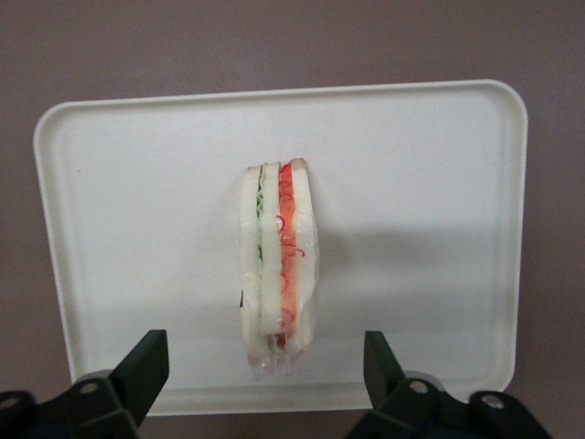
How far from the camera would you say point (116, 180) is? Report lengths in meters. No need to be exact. 0.28
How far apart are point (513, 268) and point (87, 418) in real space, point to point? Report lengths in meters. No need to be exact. 0.31
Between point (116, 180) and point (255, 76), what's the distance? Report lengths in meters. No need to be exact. 0.14
